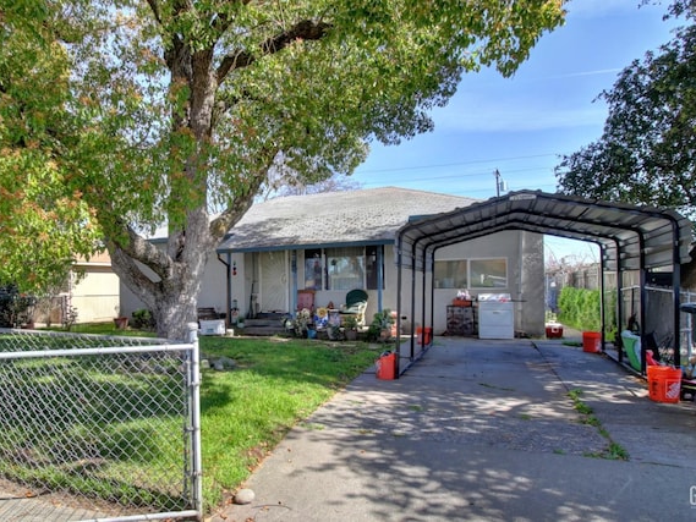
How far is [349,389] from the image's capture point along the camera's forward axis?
657 centimetres

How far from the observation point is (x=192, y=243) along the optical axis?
696cm

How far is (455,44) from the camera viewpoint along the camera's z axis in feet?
19.5

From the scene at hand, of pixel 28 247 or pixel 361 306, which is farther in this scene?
pixel 361 306

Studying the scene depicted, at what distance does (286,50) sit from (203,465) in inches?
235

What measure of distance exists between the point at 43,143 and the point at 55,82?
876 millimetres

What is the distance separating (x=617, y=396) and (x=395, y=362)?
308cm

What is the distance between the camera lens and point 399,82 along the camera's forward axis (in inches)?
288

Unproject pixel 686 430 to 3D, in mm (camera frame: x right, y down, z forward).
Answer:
(3540, 1777, 4737)

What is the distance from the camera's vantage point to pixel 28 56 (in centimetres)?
511

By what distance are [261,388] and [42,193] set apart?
3.47 meters

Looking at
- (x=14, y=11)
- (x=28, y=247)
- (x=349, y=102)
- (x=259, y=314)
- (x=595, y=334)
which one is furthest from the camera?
(x=259, y=314)

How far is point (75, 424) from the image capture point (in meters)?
4.68

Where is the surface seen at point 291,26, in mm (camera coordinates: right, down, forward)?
(-866, -3615, 6954)

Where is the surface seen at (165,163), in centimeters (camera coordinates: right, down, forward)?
(-210, -113, 521)

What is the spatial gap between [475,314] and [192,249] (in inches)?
327

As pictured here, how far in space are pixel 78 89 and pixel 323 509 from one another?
5.90 m

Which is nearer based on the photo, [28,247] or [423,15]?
[28,247]

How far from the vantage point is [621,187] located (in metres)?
9.66

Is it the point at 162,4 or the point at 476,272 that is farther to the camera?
the point at 476,272

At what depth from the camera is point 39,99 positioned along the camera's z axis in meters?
4.76

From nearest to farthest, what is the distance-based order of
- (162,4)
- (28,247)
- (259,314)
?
(28,247), (162,4), (259,314)

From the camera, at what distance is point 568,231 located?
9.79 metres
